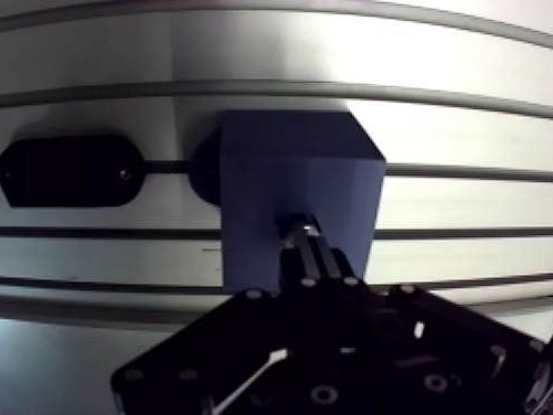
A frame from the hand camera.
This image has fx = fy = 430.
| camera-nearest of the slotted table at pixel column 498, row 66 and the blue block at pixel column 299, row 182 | blue block |
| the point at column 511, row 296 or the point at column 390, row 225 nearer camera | point at column 390, row 225 |
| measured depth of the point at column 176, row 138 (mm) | 246 |
